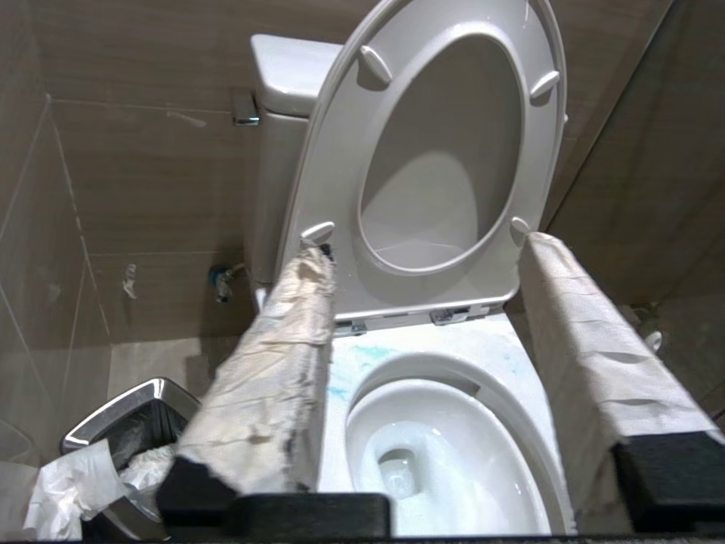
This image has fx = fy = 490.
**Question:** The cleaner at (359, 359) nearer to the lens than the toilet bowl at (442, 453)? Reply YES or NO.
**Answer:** YES.

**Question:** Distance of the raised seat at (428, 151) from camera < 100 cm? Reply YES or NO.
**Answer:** YES.

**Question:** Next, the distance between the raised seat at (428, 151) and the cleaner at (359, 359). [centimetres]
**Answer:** The distance is about 28.2 cm.

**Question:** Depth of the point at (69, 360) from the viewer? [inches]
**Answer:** The camera is 29.6 in from the point at (69, 360).

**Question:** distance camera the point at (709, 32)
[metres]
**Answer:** It's 0.850 m away.

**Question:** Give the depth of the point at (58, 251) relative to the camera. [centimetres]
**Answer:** Roughly 72.5 cm.

